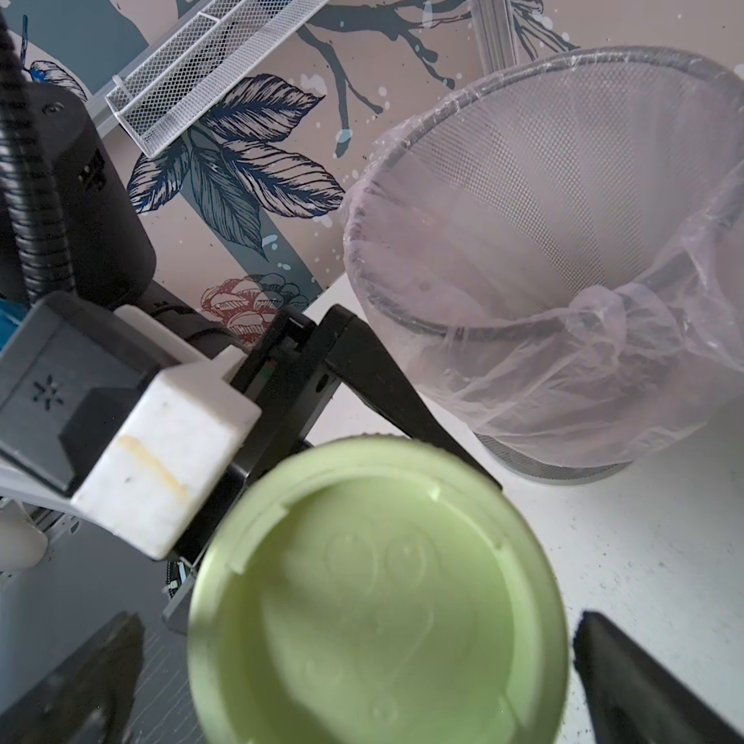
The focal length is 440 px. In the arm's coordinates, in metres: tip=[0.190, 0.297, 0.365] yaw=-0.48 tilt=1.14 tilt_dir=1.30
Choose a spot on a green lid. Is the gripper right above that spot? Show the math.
Green lid: pixel (376, 607)
Spot straight below the gripper: (361, 636)
Gap right in the image ≈ 0.004 m
Gap up in the image ≈ 0.005 m
Image right, in the arm's axes = (cos(yaw), sin(yaw)) = (cos(-0.48), sin(-0.48)) = (0.887, -0.462)
Image up, in the arm's axes = (-sin(yaw), cos(yaw)) = (0.462, 0.887)
Move = gap right × image right + gap up × image up = 0.004 × (0.887, -0.462) + 0.005 × (0.462, 0.887) = (0.006, 0.003) m
Target = tip + move = (0.190, 0.297) + (0.006, 0.003) = (0.196, 0.300) m
Distance to move = √(0.006² + 0.003²) = 0.007 m
Lined up (within 0.02 m)? 0.007 < 0.02, so yes
